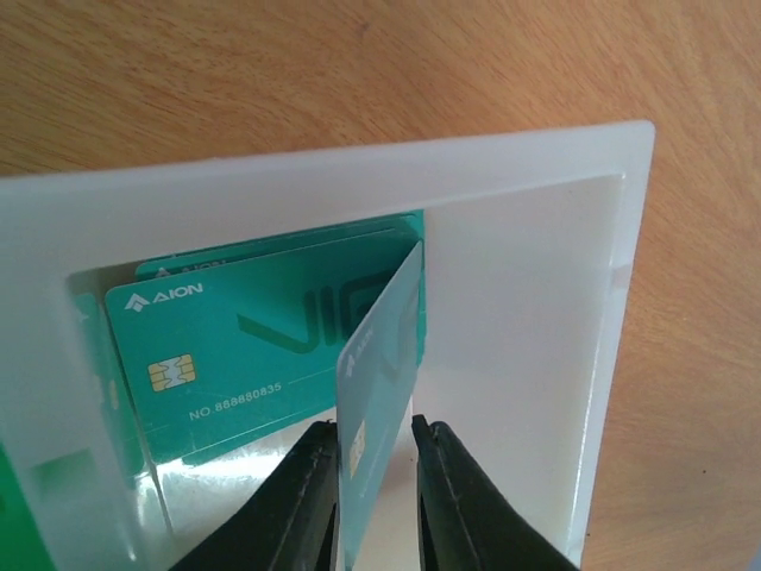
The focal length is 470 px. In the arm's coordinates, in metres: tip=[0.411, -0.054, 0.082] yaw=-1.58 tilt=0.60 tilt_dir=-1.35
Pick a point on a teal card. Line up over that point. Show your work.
Teal card: pixel (231, 347)
Spot straight below the gripper: (279, 344)
Offset right in the image ≈ -0.014 m
Offset up in the image ≈ 0.003 m
Image right, in the arm's axes = (cos(yaw), sin(yaw)) = (cos(-1.58), sin(-1.58)) = (-0.009, -1.000)
Image up, in the arm's axes = (-sin(yaw), cos(yaw)) = (1.000, -0.009)
Move = offset right × image right + offset up × image up = -0.014 × (-0.009, -1.000) + 0.003 × (1.000, -0.009) = (0.003, 0.014) m
New position = tip + move = (0.411, -0.054) + (0.003, 0.014) = (0.414, -0.040) m
Length of the move = √(0.003² + 0.014²) = 0.014 m
Lined up already (within 0.02 m)? 0.014 < 0.02, so yes
